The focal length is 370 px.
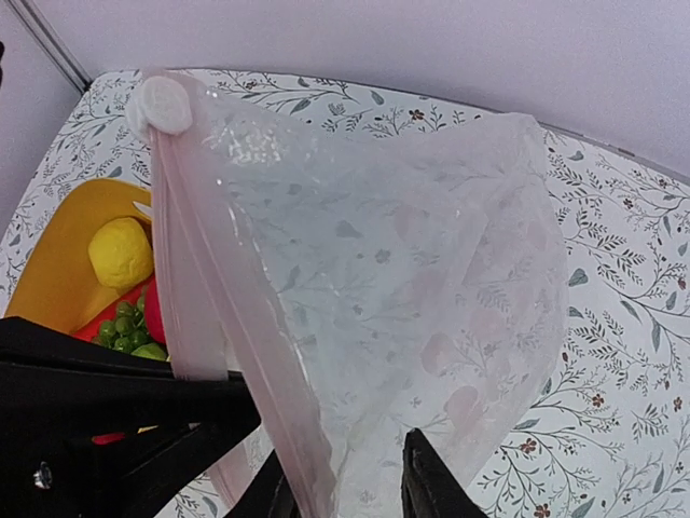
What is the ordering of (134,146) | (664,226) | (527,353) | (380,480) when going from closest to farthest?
(380,480) < (527,353) < (664,226) < (134,146)

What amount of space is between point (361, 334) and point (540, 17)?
37.7cm

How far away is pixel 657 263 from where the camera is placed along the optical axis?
1.119 ft

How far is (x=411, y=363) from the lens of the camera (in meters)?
0.310

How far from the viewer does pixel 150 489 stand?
78 millimetres

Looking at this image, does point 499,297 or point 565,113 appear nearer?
point 499,297

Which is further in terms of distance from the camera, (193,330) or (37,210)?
(37,210)

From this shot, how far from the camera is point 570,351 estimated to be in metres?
0.321

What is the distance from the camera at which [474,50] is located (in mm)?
368

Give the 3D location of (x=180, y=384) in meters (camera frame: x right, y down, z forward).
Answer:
(-0.042, 0.032, 0.082)

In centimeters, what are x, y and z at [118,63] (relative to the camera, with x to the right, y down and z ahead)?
(-41.5, -35.1, 51.4)

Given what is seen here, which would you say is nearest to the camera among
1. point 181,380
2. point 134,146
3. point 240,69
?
point 181,380

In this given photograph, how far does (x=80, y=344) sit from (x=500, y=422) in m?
0.330

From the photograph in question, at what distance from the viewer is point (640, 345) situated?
312 mm

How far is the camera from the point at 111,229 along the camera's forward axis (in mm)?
326

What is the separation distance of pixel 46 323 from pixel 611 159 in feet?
2.367

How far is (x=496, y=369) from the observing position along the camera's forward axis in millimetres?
305

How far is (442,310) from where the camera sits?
1.062 ft

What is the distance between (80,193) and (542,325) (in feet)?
1.584

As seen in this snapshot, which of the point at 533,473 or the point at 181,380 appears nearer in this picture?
the point at 181,380

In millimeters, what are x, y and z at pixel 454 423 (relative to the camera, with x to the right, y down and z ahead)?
(93, 144, 288)

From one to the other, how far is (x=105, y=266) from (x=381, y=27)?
403 mm

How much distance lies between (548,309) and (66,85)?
2.879 feet
